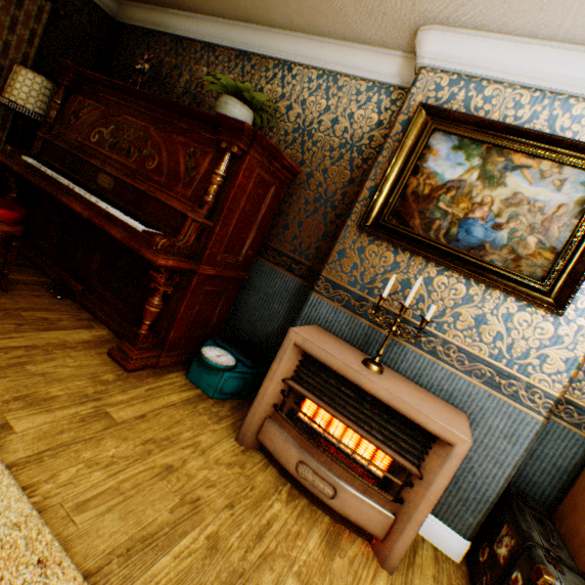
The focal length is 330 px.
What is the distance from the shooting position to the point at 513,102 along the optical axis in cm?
214

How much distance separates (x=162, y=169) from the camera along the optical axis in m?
2.75

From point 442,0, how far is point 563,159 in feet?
4.14

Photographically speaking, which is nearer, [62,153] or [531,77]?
[531,77]

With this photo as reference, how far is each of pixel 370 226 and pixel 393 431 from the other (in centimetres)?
142

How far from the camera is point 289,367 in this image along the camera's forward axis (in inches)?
87.2

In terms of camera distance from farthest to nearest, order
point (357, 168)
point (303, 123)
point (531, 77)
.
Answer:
1. point (303, 123)
2. point (357, 168)
3. point (531, 77)

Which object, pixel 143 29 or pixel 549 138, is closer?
pixel 549 138

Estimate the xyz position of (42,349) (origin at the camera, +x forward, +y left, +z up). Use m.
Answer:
(2.30, 1.74, -0.39)

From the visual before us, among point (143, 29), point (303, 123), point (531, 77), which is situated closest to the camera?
point (531, 77)

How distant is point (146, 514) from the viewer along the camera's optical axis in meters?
1.56

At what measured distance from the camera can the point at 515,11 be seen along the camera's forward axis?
189 centimetres

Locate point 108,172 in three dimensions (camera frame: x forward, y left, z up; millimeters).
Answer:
(2918, 1633, 1072)

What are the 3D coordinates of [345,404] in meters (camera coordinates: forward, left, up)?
(2.08, -0.34, -0.71)

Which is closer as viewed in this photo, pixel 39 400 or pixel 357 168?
pixel 39 400

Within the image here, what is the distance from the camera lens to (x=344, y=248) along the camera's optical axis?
2593mm

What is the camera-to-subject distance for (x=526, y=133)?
205 cm

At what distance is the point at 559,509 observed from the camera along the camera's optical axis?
83.8 inches

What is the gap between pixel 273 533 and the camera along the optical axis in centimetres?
176

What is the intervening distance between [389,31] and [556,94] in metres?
1.30

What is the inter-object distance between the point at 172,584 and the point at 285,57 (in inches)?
158

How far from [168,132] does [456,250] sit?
251 centimetres

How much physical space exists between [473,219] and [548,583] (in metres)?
1.96
